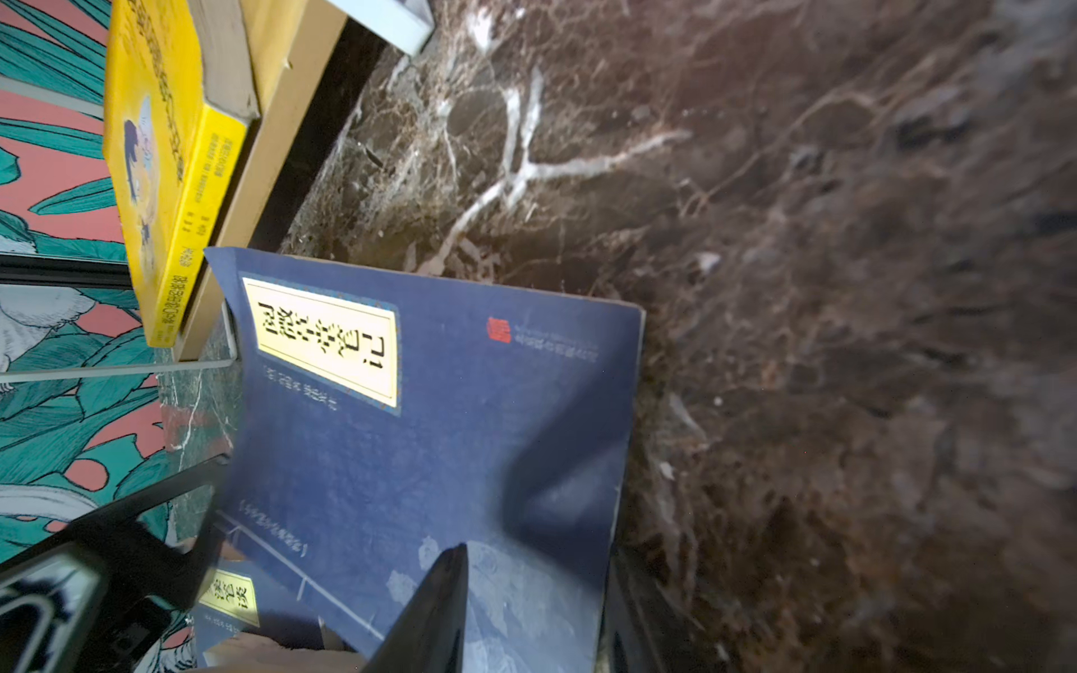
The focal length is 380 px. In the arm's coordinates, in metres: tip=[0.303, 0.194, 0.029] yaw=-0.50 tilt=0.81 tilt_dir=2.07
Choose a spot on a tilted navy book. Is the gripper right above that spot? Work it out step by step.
Tilted navy book: at (419, 436)
Going straight down, the gripper lands at: (544, 553)
Offset right in the image: about -0.046 m
Offset up in the image: about 0.023 m
Image right, in the arm's axes = (cos(yaw), sin(yaw)) = (cos(-0.50), sin(-0.50)) = (0.878, -0.479)
Image up, in the arm's axes = (-sin(yaw), cos(yaw)) = (0.479, 0.878)
Move = offset right * image right + offset up * image up = -0.046 * (0.878, -0.479) + 0.023 * (0.479, 0.878) = (-0.029, 0.042) m
New position = tip + move = (0.303, 0.194) + (-0.029, 0.042) = (0.274, 0.236) m
Length of the move = sqrt((-0.029)^2 + 0.042^2) = 0.051 m
Lined up (within 0.02 m)? 0.051 >= 0.02, so no
